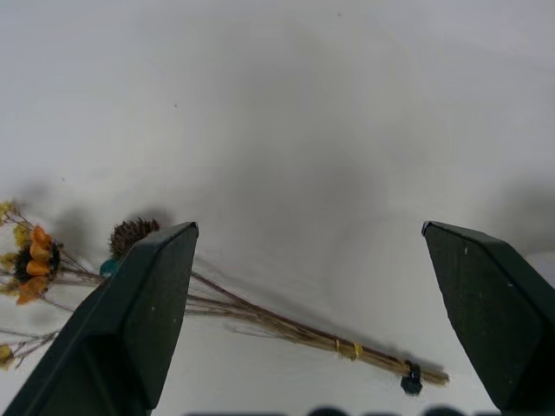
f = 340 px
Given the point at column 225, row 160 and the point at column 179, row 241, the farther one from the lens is the point at column 225, row 160.
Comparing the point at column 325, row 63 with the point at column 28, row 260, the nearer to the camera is the point at column 28, row 260.
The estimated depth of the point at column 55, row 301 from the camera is 0.176 m.
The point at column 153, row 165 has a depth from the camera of 0.190 m.
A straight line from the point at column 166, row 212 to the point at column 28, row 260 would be 0.075 m long.
